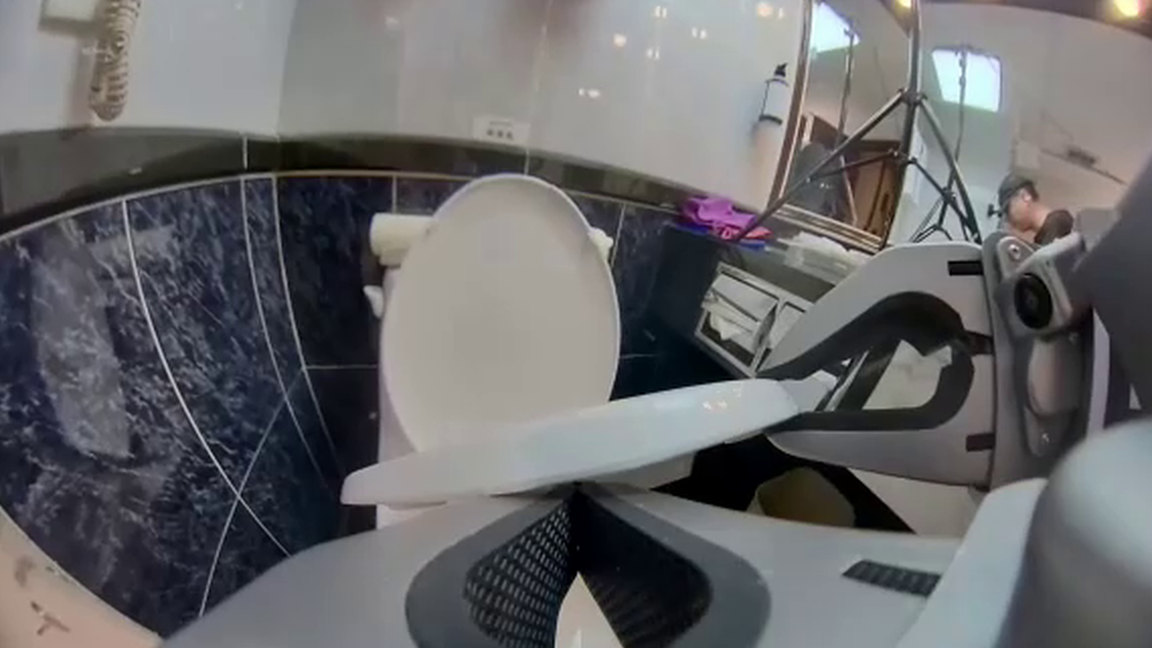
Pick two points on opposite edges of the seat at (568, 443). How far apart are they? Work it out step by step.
Physical span ~ 2.1 cm
Endpoints: (562, 414), (576, 480)
Apparent span = sqrt((576 - 562)**2 + (480 - 414)**2) = 67 px
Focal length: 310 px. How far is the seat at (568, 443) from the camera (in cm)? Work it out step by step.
Distance = focal length * physical span / apparent span = 310 * 2.1 / 67 = 9.7 cm
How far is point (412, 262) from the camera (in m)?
0.356
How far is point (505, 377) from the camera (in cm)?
45.0
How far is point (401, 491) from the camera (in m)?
0.100
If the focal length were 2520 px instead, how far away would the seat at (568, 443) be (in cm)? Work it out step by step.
Distance = focal length * physical span / apparent span = 2520 * 2.1 / 67 = 79.0 cm
